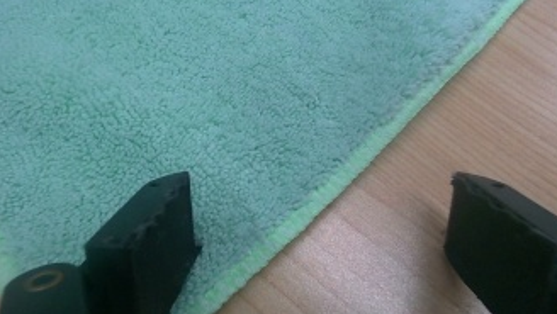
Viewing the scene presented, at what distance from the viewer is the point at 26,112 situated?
11.4 centimetres

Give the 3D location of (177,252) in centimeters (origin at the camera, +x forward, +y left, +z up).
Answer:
(8.0, 2.2, -2.1)

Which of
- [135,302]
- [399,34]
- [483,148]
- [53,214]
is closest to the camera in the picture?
[135,302]

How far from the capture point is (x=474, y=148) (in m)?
0.117

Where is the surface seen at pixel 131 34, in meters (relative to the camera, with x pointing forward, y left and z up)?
(0.144, 0.056, 0.046)

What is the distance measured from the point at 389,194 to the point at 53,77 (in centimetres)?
11.5

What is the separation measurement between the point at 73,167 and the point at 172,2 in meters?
0.081

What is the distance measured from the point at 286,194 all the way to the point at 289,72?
0.153ft

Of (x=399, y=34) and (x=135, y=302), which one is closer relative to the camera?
(x=135, y=302)

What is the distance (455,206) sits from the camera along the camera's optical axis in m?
0.083

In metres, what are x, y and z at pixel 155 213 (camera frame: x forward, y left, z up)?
(0.072, 0.024, -0.011)

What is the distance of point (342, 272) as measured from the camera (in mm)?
100

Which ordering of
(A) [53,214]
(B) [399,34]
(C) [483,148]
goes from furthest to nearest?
(B) [399,34], (C) [483,148], (A) [53,214]

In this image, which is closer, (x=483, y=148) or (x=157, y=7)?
(x=483, y=148)

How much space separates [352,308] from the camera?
9.6cm

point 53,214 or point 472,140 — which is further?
point 472,140

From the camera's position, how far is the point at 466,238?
7.9 cm

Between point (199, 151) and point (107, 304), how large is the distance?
0.049 metres

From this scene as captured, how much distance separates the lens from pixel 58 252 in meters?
0.091

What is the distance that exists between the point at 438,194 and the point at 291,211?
0.045 m

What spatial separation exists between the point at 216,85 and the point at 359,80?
0.050 m

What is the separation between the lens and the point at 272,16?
14.5cm

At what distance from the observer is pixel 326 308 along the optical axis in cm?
9.6
